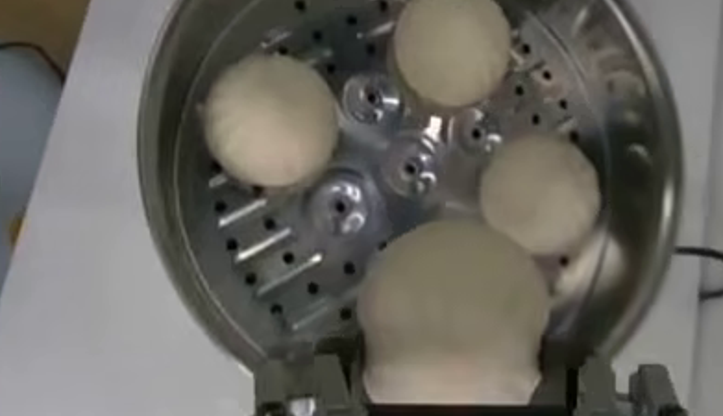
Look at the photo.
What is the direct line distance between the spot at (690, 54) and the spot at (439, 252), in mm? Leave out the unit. 504
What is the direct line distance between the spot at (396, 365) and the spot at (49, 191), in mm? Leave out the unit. 384
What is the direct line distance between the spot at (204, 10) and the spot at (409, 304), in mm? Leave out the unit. 199
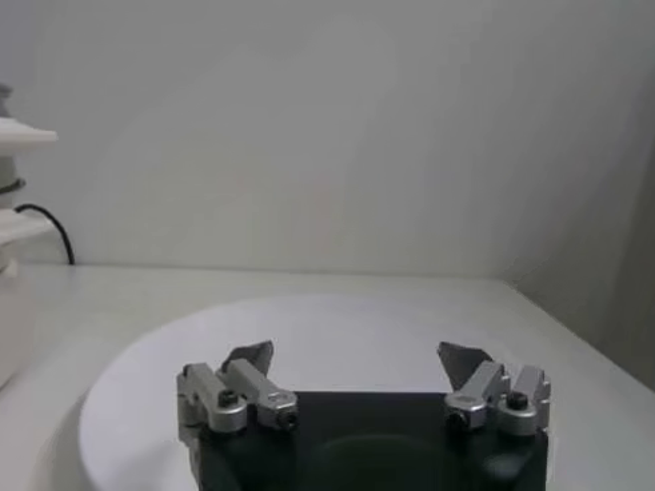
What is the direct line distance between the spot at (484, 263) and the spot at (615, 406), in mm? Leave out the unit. 327
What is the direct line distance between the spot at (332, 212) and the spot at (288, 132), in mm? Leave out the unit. 126
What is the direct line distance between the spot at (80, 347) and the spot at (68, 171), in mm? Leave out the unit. 303
